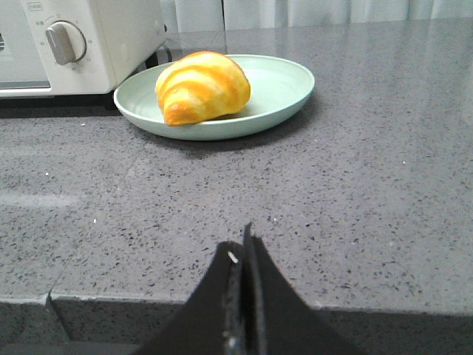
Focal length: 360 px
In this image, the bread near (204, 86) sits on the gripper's left.
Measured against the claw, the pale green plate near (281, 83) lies right.
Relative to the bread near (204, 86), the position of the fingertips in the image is lower.
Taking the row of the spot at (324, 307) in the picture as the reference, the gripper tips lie above it.
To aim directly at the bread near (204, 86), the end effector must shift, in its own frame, up.
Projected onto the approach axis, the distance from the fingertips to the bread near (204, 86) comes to 0.19 meters.
